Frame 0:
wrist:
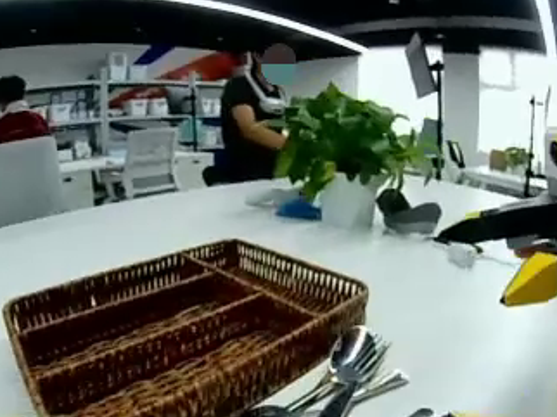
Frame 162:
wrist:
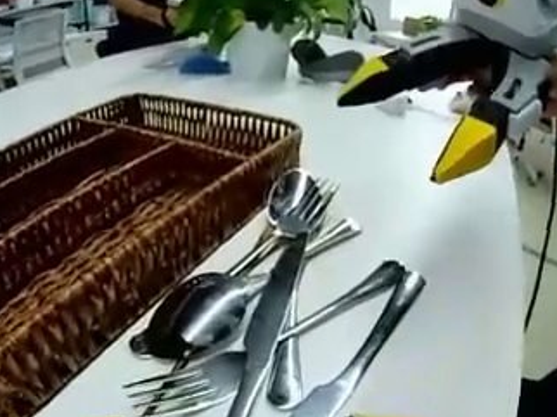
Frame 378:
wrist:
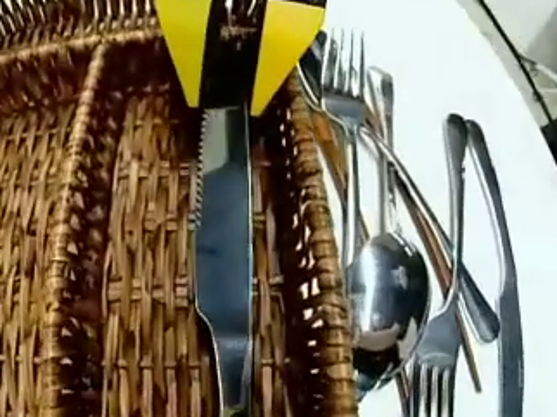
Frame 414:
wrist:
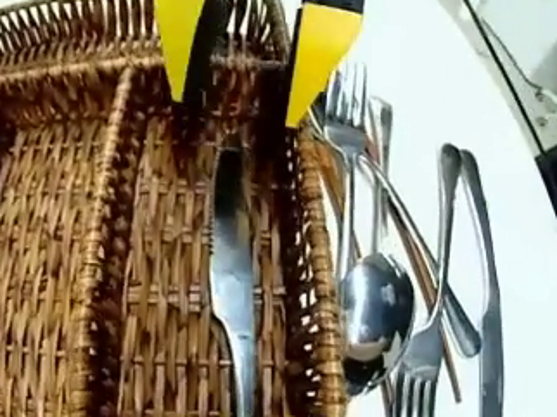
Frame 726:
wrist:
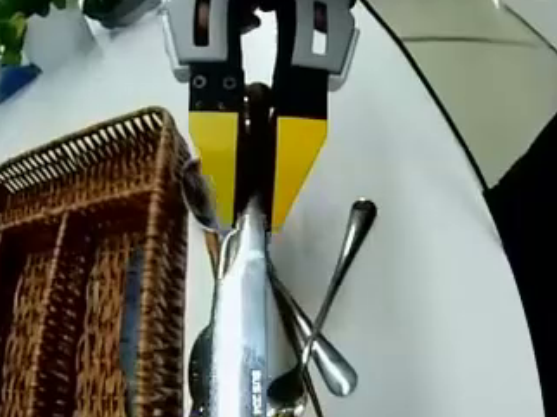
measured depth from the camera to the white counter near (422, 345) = 205 millimetres
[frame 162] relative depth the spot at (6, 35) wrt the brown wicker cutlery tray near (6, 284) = 2475 millimetres
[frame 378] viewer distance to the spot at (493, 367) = 154 millimetres
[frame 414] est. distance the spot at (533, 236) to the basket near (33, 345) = 328 millimetres
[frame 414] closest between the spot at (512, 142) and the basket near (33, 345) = the basket near (33, 345)
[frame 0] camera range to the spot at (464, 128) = 4335 millimetres
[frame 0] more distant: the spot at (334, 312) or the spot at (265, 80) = the spot at (265, 80)
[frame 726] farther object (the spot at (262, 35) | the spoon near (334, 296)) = the spot at (262, 35)
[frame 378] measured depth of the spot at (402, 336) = 151 millimetres
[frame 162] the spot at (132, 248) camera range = 184 millimetres
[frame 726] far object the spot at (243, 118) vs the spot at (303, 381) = the spot at (303, 381)
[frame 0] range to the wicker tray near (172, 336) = 303 millimetres
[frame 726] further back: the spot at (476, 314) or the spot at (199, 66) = the spot at (476, 314)
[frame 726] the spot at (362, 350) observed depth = 209 millimetres
